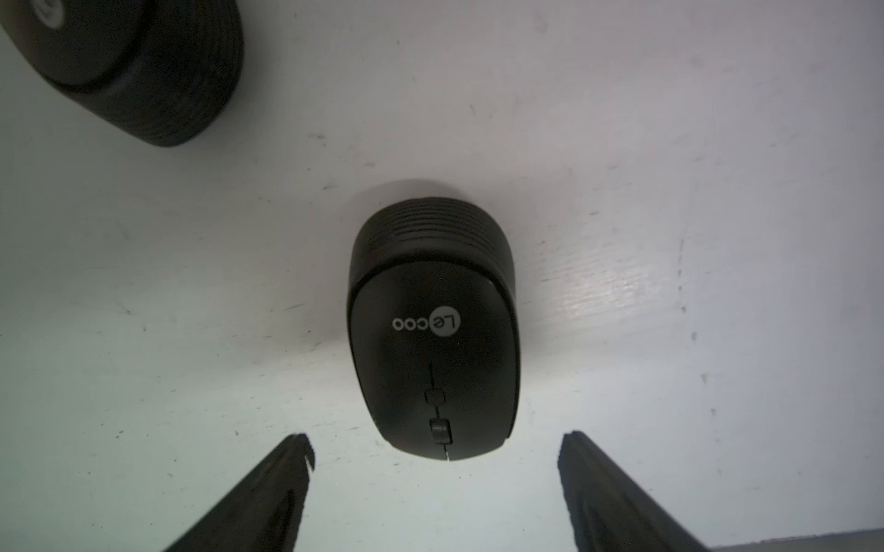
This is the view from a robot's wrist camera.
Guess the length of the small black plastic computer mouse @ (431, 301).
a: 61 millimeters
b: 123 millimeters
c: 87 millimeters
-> c: 87 millimeters
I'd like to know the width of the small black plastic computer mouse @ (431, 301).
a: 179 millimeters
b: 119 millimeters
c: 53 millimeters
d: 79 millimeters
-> c: 53 millimeters
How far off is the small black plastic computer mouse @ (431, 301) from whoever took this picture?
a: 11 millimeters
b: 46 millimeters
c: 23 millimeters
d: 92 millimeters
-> d: 92 millimeters
